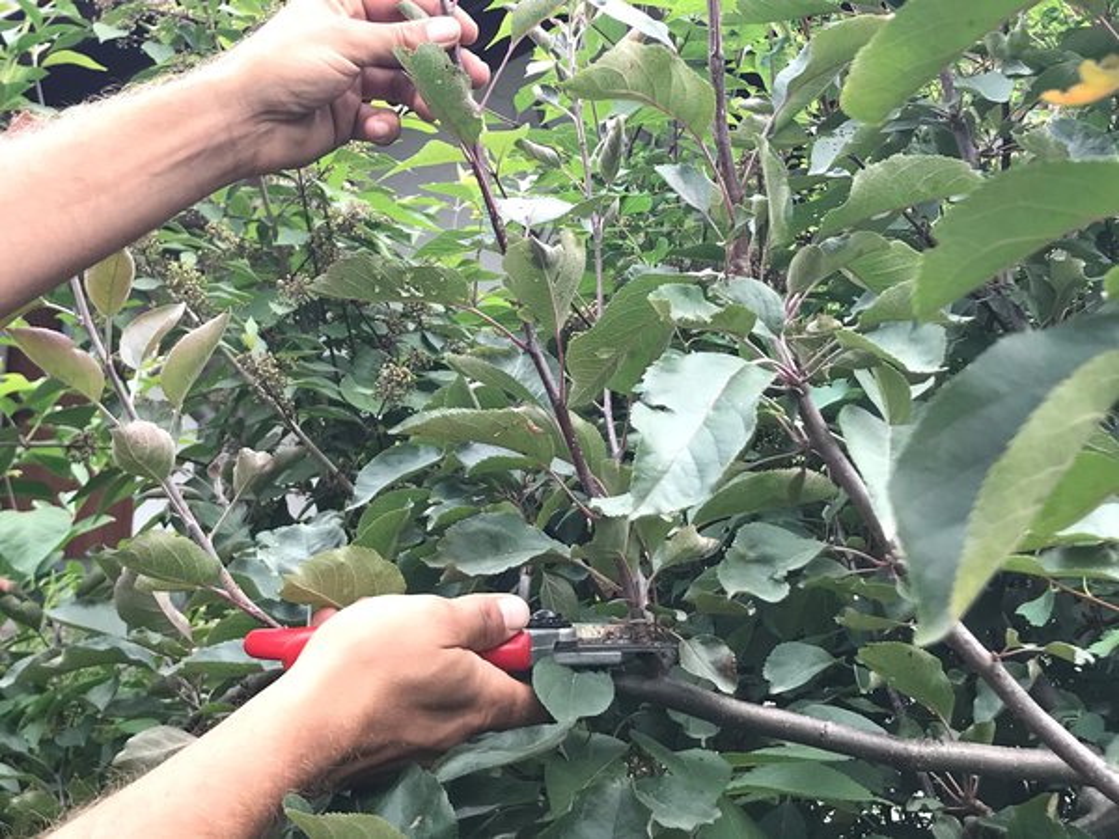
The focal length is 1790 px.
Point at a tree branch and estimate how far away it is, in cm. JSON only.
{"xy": [849, 735], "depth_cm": 77.1}
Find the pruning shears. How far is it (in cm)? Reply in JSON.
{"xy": [521, 644], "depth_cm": 83.9}
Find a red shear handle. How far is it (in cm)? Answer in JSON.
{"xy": [301, 638], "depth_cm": 84.4}
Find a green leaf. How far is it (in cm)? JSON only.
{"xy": [689, 431], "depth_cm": 66.5}
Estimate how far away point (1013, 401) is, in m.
0.474
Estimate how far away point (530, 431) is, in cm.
80.7
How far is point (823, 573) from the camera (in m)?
0.797
